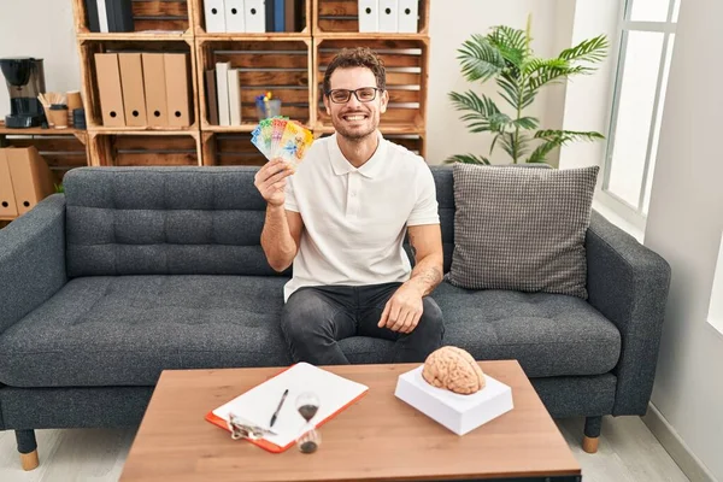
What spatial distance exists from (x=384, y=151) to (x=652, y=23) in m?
1.55

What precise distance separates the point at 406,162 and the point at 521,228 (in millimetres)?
501

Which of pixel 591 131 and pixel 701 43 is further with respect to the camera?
pixel 591 131

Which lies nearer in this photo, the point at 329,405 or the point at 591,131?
the point at 329,405

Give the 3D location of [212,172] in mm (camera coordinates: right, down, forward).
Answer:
(-543, -248, 2564)

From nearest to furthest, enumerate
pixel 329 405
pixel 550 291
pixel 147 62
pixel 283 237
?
pixel 329 405
pixel 283 237
pixel 550 291
pixel 147 62

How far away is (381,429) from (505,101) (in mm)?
2654

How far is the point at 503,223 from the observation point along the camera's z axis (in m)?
2.42

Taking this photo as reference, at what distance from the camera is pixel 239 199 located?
254 centimetres

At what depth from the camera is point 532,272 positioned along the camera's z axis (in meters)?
2.41

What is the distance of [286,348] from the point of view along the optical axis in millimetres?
2086

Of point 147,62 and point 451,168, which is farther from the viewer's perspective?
point 147,62

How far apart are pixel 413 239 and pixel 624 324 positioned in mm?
692

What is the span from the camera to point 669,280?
2.12 m

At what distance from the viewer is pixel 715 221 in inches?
80.5

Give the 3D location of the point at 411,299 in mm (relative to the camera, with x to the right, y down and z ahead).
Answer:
(139, 163, 1959)

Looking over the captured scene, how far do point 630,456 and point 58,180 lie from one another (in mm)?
3105

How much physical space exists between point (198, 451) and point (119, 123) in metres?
2.35

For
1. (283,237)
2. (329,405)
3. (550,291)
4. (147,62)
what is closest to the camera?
(329,405)

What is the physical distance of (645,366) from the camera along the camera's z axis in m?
2.18

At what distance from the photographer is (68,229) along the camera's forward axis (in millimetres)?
2518

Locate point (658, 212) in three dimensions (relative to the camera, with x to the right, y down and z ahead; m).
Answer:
(1.00, -0.10, 2.36)

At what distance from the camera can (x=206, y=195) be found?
254cm
